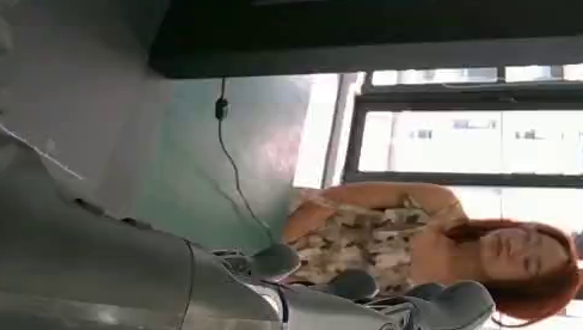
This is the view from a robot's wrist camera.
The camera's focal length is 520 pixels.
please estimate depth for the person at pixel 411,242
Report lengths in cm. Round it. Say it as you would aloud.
One hundred fifteen centimetres.
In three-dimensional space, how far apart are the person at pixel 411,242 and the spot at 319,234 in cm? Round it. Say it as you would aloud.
Twenty-one centimetres.
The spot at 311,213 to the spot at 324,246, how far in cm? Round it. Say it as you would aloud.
Eight centimetres.
